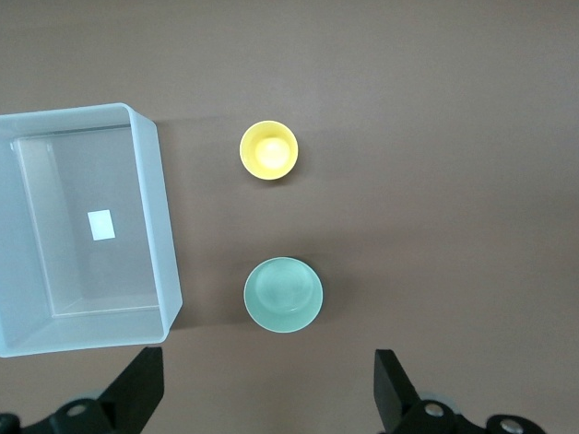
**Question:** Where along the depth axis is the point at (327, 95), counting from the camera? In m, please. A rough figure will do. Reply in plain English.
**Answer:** The point at (327, 95) appears at a camera distance of 0.54 metres.

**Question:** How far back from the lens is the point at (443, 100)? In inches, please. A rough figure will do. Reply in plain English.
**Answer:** From the viewpoint of this photo, the point at (443, 100) is 21 inches away.

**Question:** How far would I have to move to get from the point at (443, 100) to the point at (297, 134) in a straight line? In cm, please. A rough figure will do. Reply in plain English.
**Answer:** A string stretched from the point at (443, 100) to the point at (297, 134) would measure 23 centimetres.

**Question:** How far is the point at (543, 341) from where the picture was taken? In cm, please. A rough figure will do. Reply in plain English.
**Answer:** Relative to the camera, the point at (543, 341) sits at a depth of 59 centimetres.

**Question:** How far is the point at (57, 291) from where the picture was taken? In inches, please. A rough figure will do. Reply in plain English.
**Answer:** The point at (57, 291) is at a depth of 23 inches.

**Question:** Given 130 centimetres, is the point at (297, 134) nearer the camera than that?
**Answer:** Yes.

